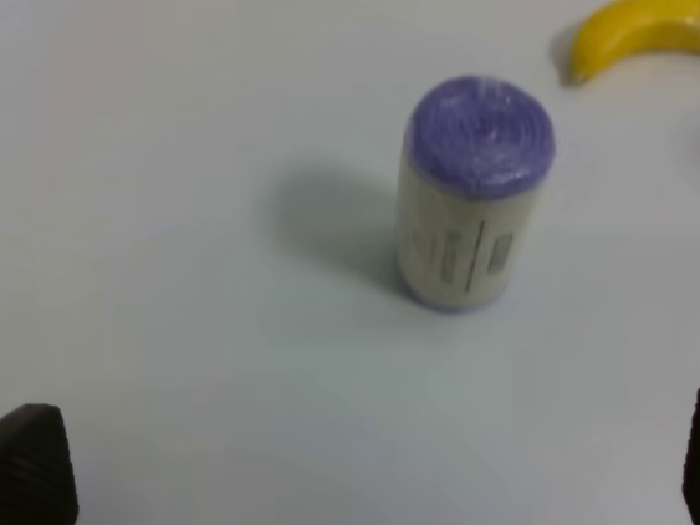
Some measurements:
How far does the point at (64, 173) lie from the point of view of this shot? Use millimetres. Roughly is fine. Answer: 426 mm
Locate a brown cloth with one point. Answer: I can't find the brown cloth in this picture.
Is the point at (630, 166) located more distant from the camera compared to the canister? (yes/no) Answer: yes
